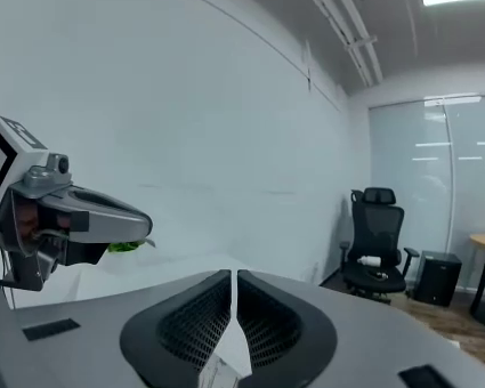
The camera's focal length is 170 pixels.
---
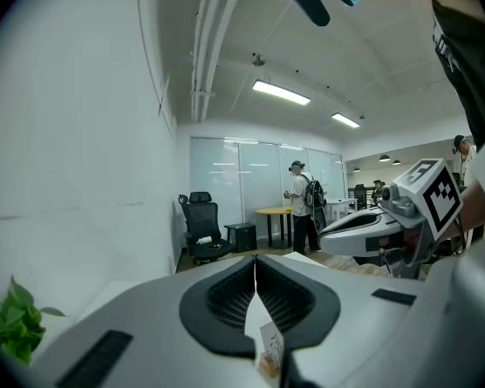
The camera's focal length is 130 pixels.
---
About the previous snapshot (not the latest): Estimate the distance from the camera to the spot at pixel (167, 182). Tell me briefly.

Looks like 26.2 in.

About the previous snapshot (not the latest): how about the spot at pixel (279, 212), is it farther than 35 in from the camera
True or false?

True

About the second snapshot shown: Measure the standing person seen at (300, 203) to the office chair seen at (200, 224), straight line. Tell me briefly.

About 60.3 in, straight-line.

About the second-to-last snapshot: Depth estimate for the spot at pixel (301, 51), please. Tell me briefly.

Close to 50.9 in.

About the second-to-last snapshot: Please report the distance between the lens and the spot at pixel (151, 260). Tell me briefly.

Maybe 24.8 in.

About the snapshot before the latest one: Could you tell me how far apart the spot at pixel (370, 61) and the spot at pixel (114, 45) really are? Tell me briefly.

104.9 in

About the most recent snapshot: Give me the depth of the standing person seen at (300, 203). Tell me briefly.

Roughly 75.6 in from the viewpoint.

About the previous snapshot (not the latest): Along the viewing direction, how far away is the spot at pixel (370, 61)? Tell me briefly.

It's roughly 61.5 in from the lens.

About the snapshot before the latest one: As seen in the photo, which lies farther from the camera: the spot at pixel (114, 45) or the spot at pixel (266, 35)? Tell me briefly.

The more distant is the spot at pixel (266, 35).

